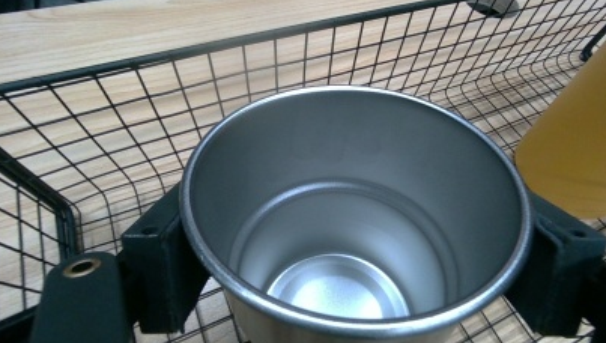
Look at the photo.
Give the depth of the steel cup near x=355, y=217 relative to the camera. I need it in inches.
4.9

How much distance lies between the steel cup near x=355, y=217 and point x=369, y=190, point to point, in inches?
0.6

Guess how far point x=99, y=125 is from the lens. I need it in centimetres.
18.7

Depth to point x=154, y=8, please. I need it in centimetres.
24.4

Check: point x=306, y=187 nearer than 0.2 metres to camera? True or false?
True

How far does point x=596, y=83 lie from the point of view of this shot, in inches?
5.2

